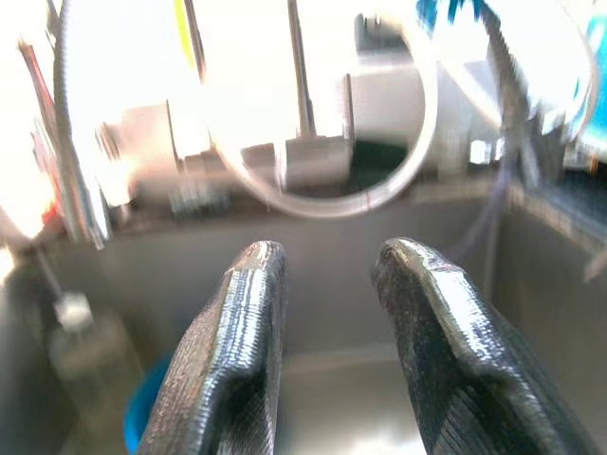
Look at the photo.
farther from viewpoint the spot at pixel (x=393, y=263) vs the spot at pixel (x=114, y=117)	The spot at pixel (x=114, y=117).
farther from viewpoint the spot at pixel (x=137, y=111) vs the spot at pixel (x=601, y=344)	The spot at pixel (x=137, y=111).
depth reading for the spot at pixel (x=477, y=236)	42.3 cm.
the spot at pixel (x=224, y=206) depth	41.6 cm.
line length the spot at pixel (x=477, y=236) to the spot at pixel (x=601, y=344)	16.2 cm.
